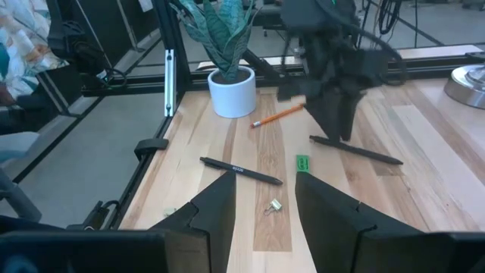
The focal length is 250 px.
[request] With zero at the image's left edge, would a horizontal ruler reading at the green eraser near (301, 158) exceed one at the black pen near (211, 162)?
[reply] yes
[request] Should a gripper that must stay clear of the black pen near (211, 162) avoid moving left from the green eraser near (301, 158), as seen by the camera?
[reply] yes
